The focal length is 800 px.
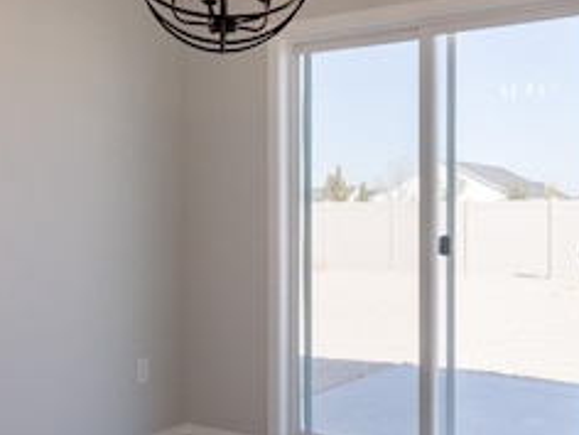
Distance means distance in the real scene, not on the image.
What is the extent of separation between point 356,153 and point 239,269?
2.92 ft

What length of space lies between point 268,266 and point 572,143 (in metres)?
1.61

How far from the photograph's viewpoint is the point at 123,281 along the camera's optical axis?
411 centimetres

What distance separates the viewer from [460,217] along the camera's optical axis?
12.4 ft

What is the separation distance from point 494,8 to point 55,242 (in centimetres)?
229

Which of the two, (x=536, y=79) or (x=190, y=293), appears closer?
(x=536, y=79)

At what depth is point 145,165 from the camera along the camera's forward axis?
425 centimetres

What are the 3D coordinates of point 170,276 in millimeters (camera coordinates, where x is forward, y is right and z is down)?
(4418, -672, 329)

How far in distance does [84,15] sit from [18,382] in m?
1.78

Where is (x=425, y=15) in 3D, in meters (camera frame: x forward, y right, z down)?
(3.76, 0.63, -0.94)

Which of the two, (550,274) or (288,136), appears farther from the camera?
(288,136)

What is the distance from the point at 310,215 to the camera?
14.0 ft

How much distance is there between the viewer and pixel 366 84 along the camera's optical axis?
4.06 m

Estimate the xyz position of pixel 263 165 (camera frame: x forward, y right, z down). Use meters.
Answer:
(4.19, -0.14, -0.27)

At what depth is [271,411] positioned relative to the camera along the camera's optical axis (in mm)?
4195

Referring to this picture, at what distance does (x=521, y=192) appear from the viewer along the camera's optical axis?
11.8 ft

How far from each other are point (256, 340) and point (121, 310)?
2.41 ft

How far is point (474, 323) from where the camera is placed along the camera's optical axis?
148 inches

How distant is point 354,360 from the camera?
4.13m

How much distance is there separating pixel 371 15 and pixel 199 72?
106cm
